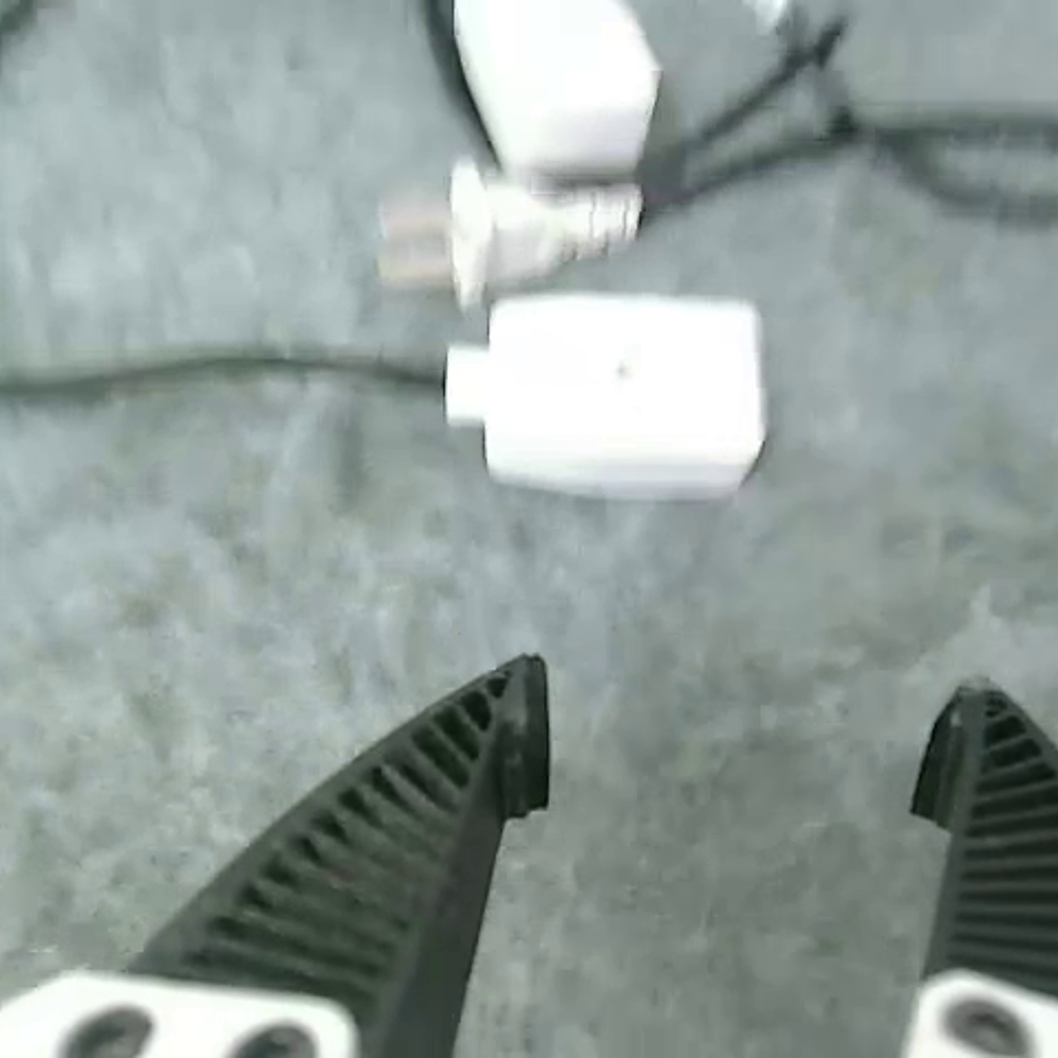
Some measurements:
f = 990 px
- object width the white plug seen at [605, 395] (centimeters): 3.7
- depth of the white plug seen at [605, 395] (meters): 0.172
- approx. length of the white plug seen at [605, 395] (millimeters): 56
